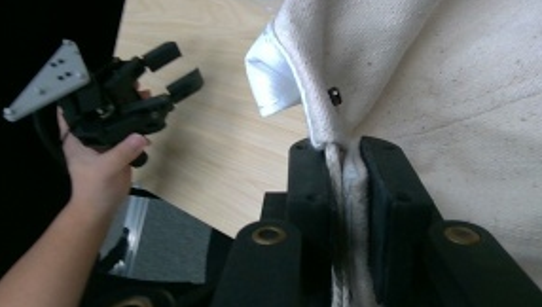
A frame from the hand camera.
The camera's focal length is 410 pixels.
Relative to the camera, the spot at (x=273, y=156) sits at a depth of 0.437 metres.
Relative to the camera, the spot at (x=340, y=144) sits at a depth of 0.101 metres.
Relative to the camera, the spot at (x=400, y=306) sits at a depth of 0.081 metres.
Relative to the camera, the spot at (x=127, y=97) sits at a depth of 0.453 metres.
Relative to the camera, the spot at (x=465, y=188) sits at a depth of 0.152 metres.
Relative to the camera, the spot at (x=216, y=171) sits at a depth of 0.488 metres.
